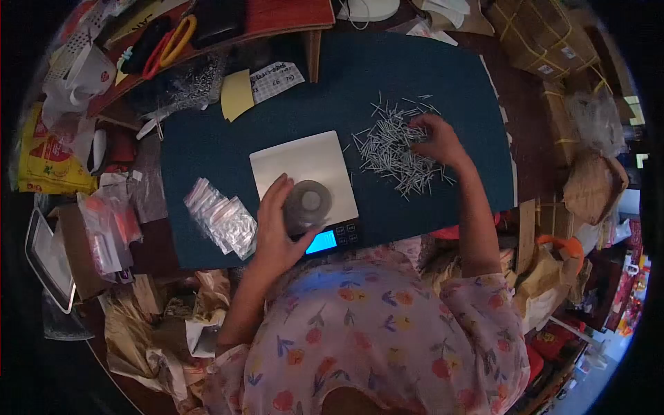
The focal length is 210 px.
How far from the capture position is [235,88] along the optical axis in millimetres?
354

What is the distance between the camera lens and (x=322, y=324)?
0.219 metres

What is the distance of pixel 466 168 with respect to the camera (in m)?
0.299

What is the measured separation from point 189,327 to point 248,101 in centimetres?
66.3

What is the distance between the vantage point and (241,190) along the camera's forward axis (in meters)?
0.380

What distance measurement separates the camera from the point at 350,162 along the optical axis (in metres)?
0.396

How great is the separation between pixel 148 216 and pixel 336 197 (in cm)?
45.9

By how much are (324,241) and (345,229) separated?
0.146 ft

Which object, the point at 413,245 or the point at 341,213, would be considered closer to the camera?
the point at 341,213

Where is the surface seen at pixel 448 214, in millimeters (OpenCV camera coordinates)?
(260, 18, 425)

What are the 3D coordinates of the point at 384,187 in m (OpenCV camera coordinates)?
(0.101, -0.036, 0.403)

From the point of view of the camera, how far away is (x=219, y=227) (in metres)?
0.381

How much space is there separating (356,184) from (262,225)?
0.651 feet

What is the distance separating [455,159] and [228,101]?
0.440 meters

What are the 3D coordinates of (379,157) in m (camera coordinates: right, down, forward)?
(0.091, -0.093, 0.394)

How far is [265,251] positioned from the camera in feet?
0.952

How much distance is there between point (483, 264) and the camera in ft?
0.987

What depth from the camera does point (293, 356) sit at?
0.187 metres

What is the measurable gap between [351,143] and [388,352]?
1.136 feet
